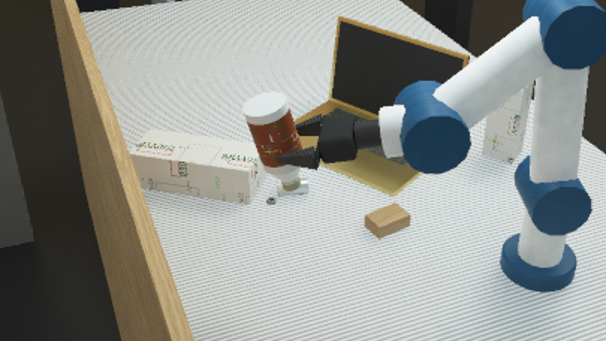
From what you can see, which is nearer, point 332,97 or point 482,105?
point 482,105

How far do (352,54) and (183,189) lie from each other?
0.524 m

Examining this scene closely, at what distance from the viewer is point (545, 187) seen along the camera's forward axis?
1.187 meters

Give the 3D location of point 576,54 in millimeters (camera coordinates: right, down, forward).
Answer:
(392, -166, 1044)

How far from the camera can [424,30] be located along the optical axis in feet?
7.357

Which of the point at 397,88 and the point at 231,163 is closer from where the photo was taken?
the point at 231,163

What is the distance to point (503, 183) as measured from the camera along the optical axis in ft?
5.126

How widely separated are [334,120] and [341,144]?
0.059 metres

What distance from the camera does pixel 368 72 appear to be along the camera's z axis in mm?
1745

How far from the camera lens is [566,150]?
45.43 inches

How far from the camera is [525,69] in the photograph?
105.5 centimetres

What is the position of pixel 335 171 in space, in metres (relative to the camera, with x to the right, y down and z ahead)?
(0.071, 0.001, 1.599)

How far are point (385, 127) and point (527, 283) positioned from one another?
0.415 metres

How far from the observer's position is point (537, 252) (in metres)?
1.273

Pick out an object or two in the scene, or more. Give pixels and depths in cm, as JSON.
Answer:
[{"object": "block", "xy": [386, 220], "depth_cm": 141.3}, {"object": "box", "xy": [198, 166], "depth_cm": 148.9}, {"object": "bottle", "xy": [274, 135], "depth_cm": 112.6}]

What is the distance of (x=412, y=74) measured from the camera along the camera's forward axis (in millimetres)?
1670

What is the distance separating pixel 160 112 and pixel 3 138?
0.677 m
